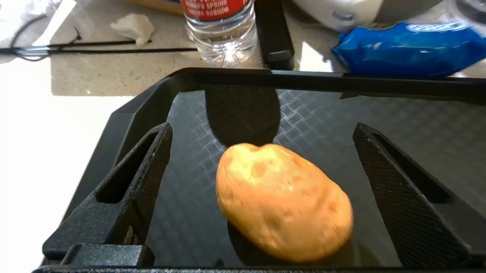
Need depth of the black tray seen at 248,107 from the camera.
24.1 centimeters
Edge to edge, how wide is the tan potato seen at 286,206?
6.0 centimeters
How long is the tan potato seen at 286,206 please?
9.0 centimeters
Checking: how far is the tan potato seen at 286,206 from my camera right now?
13.5 centimeters
